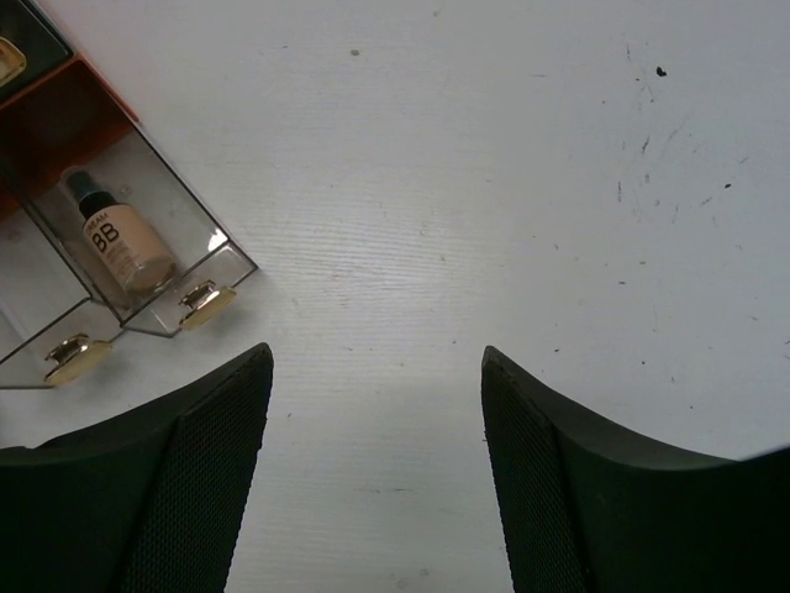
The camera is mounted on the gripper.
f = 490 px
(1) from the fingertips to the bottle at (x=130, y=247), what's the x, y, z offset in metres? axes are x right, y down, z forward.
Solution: (-0.162, -0.052, 0.156)
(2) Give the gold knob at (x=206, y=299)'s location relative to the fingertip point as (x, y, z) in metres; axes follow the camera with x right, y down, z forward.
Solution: (-0.108, -0.019, 0.143)
